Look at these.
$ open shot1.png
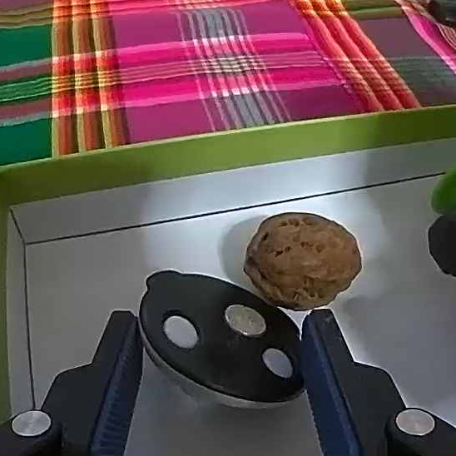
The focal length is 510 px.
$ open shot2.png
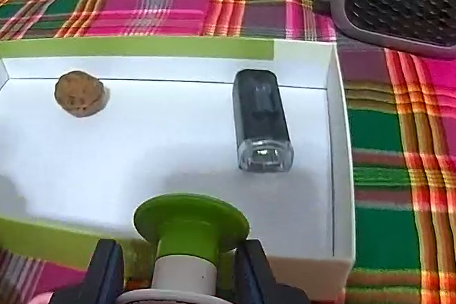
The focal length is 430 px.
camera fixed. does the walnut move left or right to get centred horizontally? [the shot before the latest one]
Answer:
left
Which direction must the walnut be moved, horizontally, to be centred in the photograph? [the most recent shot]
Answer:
right
